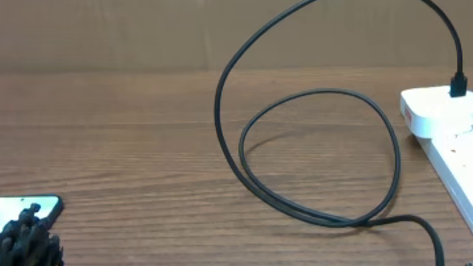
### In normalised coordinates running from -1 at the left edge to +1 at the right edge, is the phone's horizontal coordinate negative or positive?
negative

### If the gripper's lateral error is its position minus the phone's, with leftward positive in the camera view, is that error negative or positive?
negative

